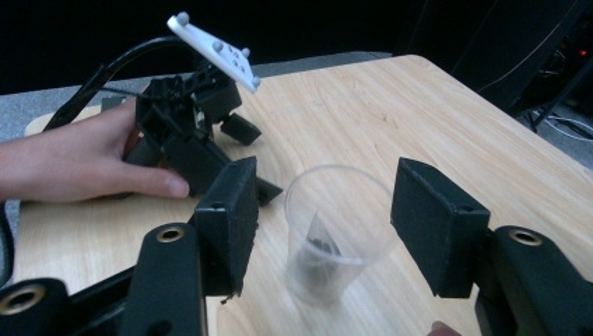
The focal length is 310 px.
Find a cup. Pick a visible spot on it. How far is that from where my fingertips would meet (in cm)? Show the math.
Where the fingertips would meet: at (320, 185), depth ≈ 11.2 cm
Cup: at (339, 199), depth ≈ 21.7 cm
Forward = object depth - fingertip depth = 21.7 - 11.2 = 10.5 cm
Right of the fingertips ≈ 2.2 cm
Down from the fingertips ≈ 1.6 cm
Total distance = √(forward² + right² + down²) = √(10.5² + 2.2² + 1.6²) = 10.8 cm
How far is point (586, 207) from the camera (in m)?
0.34
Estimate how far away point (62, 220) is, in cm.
25.2
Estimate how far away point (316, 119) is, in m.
0.39
